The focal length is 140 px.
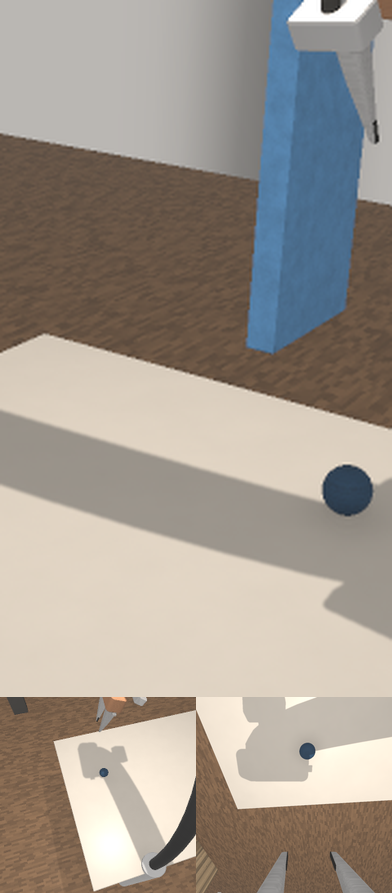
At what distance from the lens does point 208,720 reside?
36.6 centimetres

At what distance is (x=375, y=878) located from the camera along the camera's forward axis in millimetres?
2042

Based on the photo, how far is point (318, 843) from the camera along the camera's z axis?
178.4 centimetres

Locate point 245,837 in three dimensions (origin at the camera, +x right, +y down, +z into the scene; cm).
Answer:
(-66.5, 58.6, 186.1)

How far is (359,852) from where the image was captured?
1.79 m

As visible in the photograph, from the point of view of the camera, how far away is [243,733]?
0.37 meters

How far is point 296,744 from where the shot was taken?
1.230ft

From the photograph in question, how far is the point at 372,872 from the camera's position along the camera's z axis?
1976mm

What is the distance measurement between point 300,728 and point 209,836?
2.13m

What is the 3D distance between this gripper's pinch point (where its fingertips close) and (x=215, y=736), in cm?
41.4

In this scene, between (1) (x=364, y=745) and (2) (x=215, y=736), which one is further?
(2) (x=215, y=736)

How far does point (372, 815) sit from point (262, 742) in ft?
4.91

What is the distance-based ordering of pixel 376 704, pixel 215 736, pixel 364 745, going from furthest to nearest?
pixel 215 736
pixel 364 745
pixel 376 704

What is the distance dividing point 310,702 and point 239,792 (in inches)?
13.57

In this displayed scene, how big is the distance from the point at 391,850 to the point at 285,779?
6.380 feet

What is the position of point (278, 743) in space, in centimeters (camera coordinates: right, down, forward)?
(-4.3, -14.4, 37.8)

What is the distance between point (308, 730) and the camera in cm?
35.4

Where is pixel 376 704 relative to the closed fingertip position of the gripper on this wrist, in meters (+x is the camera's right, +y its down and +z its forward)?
(0.177, -0.266, 0.184)

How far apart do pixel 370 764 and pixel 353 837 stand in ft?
4.99

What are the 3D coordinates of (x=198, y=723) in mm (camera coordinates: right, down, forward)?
(-829, -619, 1176)

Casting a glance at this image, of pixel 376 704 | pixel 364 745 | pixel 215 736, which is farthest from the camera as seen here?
pixel 215 736

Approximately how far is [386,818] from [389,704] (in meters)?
1.49

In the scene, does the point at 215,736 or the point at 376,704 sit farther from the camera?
the point at 215,736

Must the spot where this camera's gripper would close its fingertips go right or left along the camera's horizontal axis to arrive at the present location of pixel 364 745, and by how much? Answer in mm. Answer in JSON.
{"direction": "right", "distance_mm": 174}

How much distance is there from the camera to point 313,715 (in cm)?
33.7
